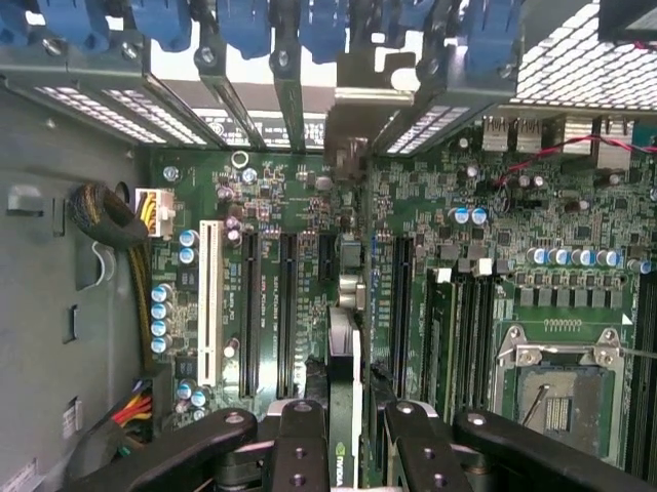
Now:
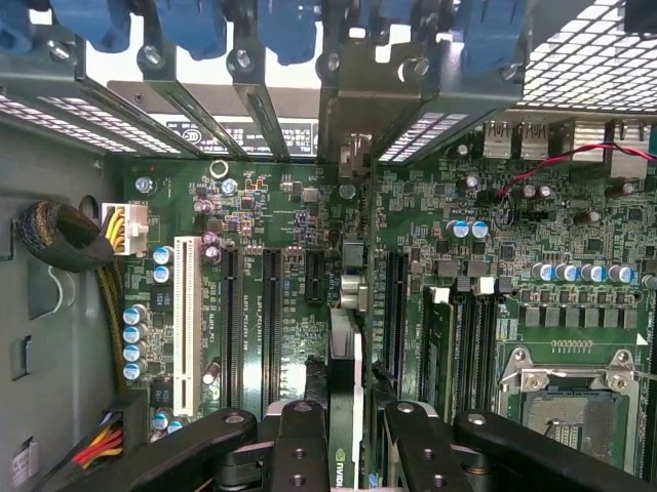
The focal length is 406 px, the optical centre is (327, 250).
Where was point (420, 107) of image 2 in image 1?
[428, 101]
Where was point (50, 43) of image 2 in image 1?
[124, 45]
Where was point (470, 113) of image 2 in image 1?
[472, 106]
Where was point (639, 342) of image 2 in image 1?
[624, 322]
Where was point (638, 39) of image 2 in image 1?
[613, 45]
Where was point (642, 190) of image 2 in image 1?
[627, 181]
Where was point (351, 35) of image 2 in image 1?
[373, 40]
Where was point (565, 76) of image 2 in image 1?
[554, 76]
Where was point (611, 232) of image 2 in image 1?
[599, 220]
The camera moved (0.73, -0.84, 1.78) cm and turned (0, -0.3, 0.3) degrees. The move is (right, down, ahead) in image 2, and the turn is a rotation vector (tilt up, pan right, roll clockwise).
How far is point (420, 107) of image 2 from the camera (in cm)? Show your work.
In image 1: (428, 101)
Lens distortion: small
Corrected for the turn = (428, 101) rotated by (0, 0.3, -0.3) degrees = (429, 100)
Shift in x = 429 - 420 = 9 px, too small to triangulate
Estimated depth ~ 10.5 cm
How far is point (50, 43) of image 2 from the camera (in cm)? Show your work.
In image 1: (124, 45)
Lens distortion: small
Corrected for the turn = (124, 45) rotated by (0, 0.3, -0.3) degrees = (126, 47)
Shift in x = 126 - 50 = 76 px
Pixels from centre = 126 - 327 = -201 px
Depth = (focal length * move right - pixels from centre * move ahead) / shift = (406 * 0.73 - (-201) * 1.78) / 76 = (296.38 - (-357.78)) / 76 = 654.16 / 76 = 8.6 cm
